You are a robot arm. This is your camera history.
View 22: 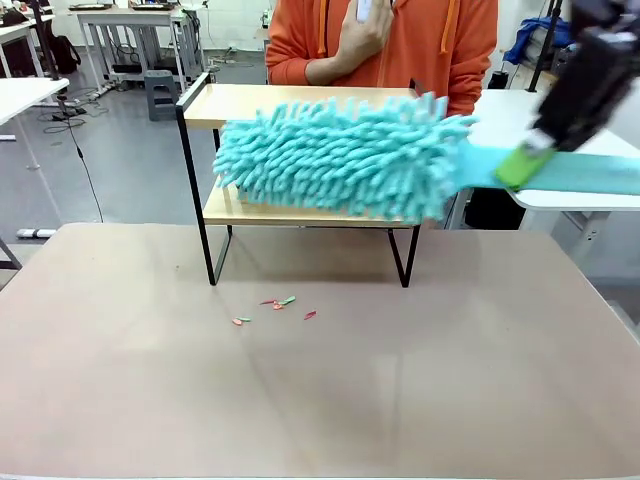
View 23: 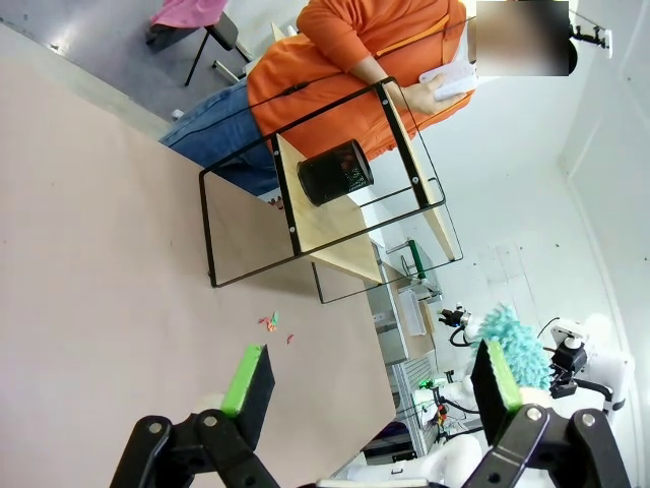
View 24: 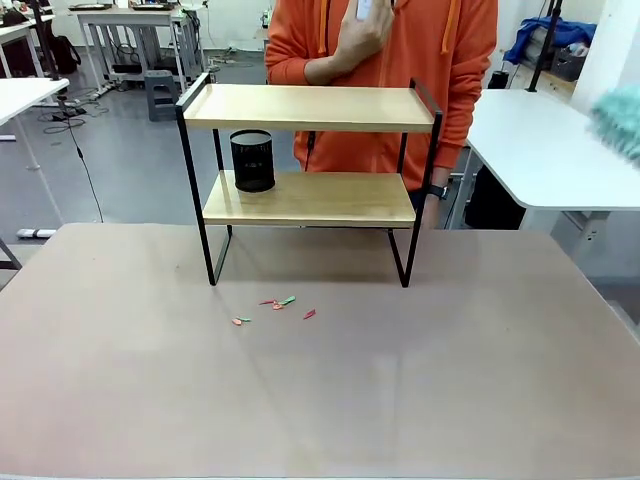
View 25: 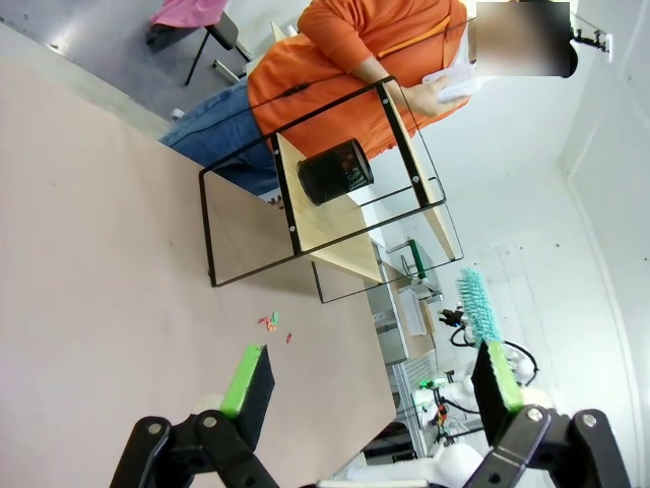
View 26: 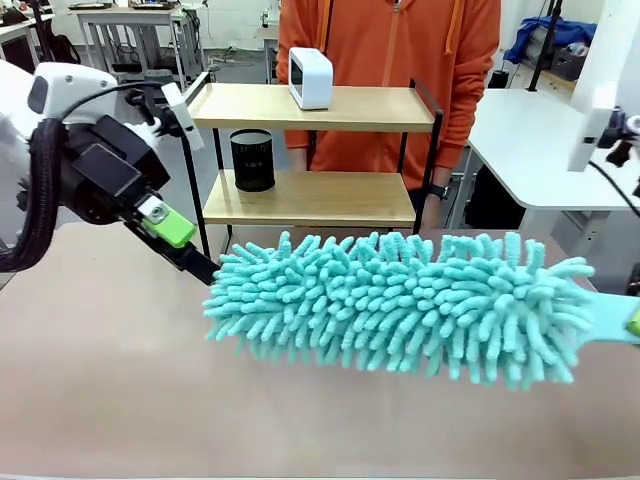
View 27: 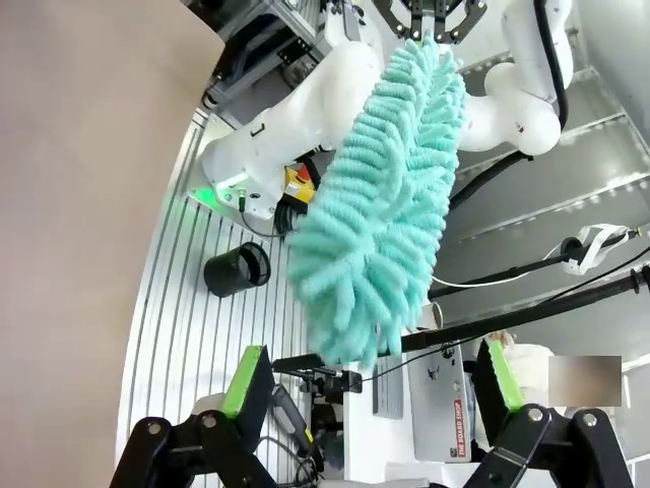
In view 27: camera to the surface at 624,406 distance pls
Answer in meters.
1.76 metres.
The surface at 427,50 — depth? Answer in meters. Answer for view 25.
0.74 metres.
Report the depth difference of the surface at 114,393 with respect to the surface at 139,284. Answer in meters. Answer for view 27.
-0.09 metres.
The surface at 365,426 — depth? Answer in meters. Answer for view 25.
0.94 metres.
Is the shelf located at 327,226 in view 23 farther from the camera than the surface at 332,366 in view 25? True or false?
False.
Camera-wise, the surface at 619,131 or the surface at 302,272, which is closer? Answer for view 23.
The surface at 302,272.
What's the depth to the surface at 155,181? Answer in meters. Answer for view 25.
0.53 metres.
